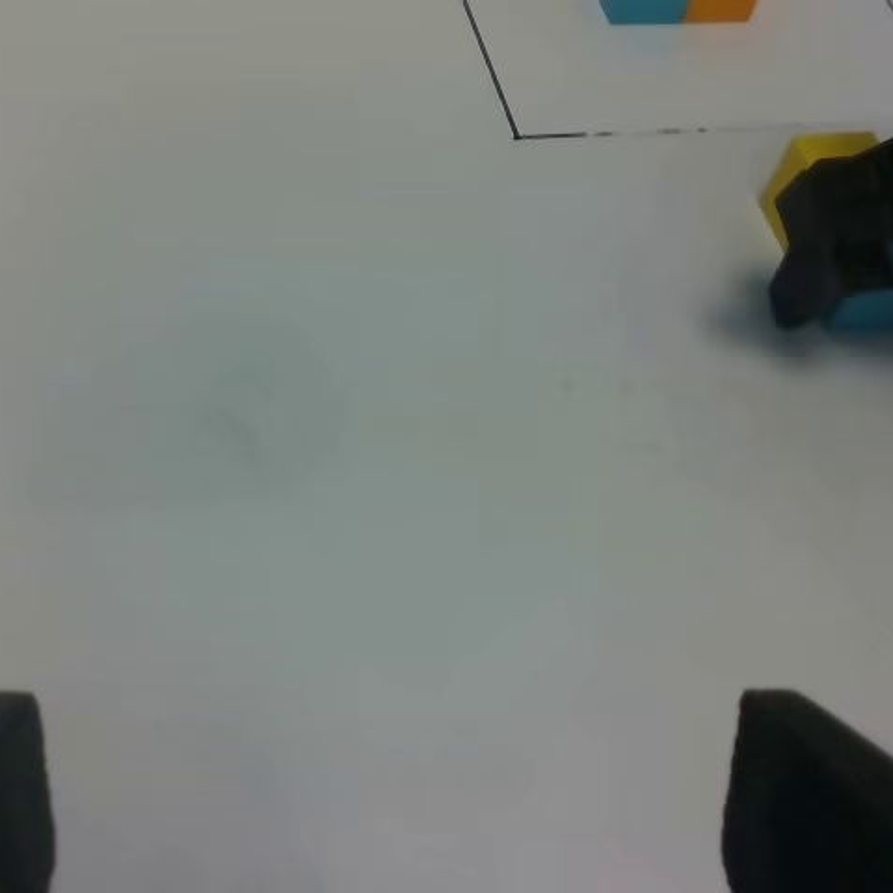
What's the approach-axis offset to the yellow block @ <825, 144> from the fingertips? (Unit: centimetres) Reply in plain English.
In the gripper's forward direction, the gap from the tips to the yellow block @ <825, 144> measures 40.4 centimetres.
Need to align with the yellow block @ <825, 144>: what's my horizontal and vertical correction? (Unit: centimetres) Reply in plain English.
To center the yellow block @ <825, 144> on the tool axis, the gripper moves 19.7 centimetres to the right and 0.6 centimetres up.
